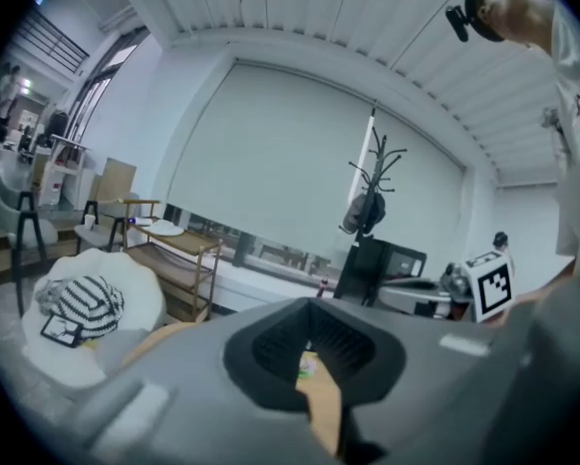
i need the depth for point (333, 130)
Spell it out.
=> One hundred thirty-two centimetres
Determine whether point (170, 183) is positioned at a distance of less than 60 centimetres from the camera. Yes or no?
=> No
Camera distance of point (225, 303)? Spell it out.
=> One hundred twenty-six centimetres
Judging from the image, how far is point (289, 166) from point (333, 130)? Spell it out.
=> Sixty-three centimetres
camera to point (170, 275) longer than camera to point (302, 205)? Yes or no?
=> No
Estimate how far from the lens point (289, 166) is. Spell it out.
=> One hundred thirty-five centimetres
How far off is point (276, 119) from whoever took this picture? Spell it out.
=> One hundred twenty-nine centimetres
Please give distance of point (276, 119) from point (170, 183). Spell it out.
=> One hundred twenty-nine centimetres
